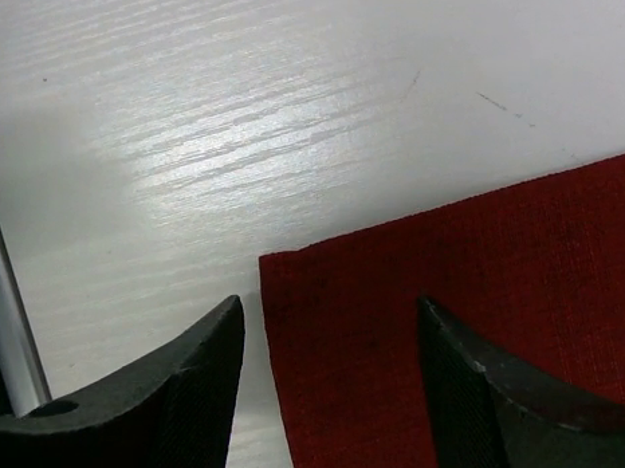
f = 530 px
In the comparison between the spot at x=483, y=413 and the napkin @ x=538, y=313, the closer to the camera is the spot at x=483, y=413.
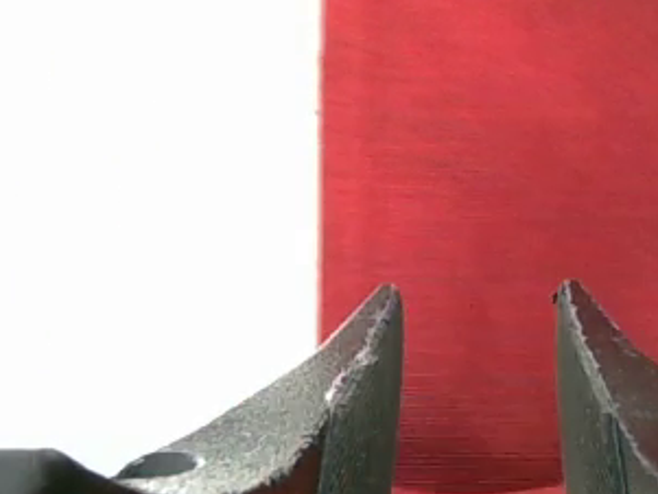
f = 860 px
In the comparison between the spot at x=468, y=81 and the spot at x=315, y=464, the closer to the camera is the spot at x=315, y=464.
